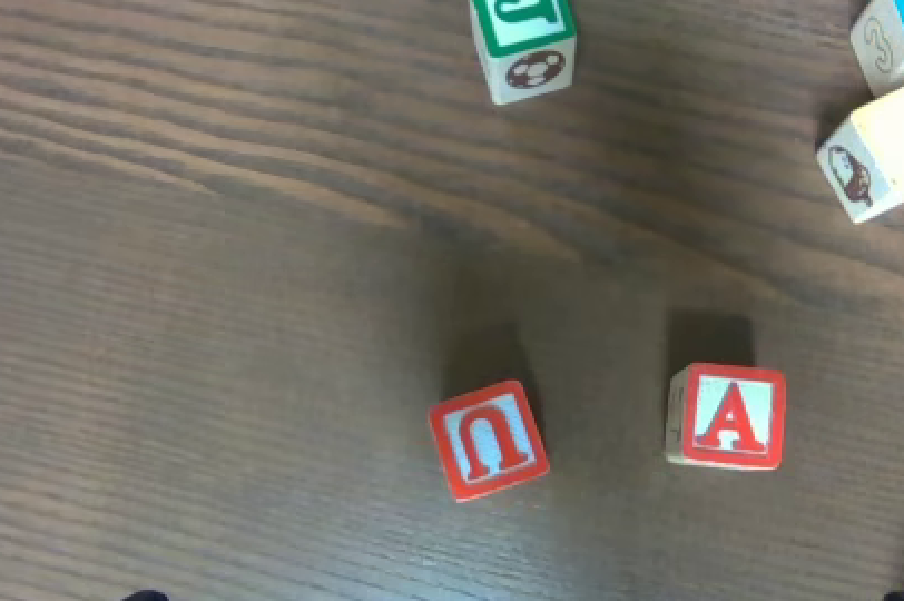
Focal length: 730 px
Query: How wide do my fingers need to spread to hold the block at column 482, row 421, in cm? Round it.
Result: 3 cm
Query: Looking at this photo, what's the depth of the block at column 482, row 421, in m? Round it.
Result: 0.22 m
